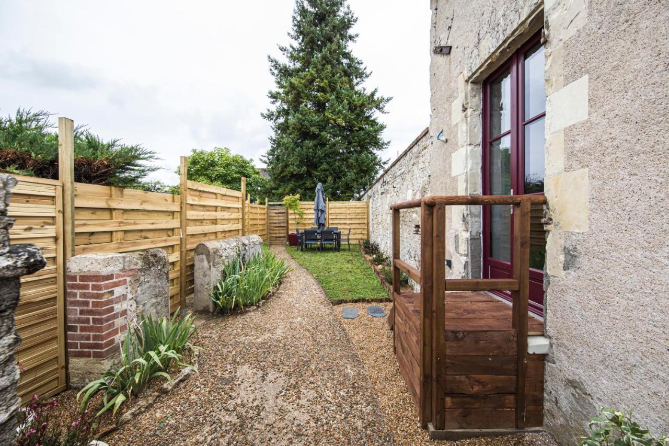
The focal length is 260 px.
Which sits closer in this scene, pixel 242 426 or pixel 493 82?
pixel 242 426

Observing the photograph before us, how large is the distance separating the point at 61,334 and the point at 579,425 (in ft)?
12.2

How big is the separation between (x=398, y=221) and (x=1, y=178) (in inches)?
91.1

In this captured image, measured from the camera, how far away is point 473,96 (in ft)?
8.82

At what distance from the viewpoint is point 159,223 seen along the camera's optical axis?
131 inches

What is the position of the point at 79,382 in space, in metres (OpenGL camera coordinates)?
(-2.12, -1.32, -2.17)

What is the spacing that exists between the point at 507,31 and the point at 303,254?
7794 millimetres

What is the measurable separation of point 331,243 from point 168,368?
26.0ft

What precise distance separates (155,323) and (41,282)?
100 cm

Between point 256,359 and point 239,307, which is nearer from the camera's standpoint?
point 256,359

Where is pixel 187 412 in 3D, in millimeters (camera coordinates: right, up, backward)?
(-1069, -1378, -1895)

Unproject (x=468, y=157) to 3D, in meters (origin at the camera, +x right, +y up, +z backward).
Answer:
(1.39, 0.68, -2.70)

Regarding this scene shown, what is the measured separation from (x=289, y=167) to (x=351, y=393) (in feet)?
48.2

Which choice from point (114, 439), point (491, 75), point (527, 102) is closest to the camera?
point (114, 439)

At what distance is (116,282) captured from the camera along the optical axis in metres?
2.26

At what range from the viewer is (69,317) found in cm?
215

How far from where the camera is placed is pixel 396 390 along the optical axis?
2.22 metres

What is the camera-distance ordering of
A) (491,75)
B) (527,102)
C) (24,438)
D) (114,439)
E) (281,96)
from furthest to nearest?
(281,96)
(491,75)
(527,102)
(114,439)
(24,438)

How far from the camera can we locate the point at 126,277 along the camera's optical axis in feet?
7.72

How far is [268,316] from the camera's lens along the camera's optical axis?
3701 mm

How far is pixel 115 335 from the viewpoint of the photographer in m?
2.24

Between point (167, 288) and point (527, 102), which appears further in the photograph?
point (167, 288)

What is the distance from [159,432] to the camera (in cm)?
171
